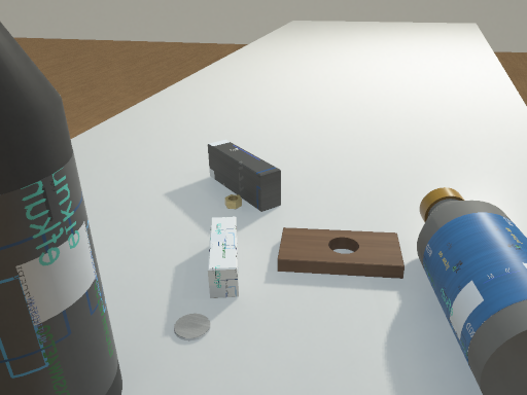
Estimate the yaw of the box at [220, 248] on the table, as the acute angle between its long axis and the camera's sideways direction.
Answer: 86°.
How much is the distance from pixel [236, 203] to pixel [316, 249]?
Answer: 9.7 cm.
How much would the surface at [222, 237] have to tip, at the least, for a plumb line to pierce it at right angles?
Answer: 0°.
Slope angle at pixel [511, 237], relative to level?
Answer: 12°.
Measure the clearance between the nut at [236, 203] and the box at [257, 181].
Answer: 0.5 cm.
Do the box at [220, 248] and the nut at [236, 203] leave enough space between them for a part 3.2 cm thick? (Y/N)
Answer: Y.
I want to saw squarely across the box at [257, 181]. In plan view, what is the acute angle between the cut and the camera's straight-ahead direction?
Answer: 56°.
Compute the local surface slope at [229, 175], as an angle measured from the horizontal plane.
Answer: 90°.
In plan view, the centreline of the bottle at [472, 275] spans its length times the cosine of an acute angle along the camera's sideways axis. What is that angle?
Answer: 89°.
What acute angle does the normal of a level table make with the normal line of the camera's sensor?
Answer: 63°.
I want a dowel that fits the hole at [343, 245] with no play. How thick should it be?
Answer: 2.1 cm.
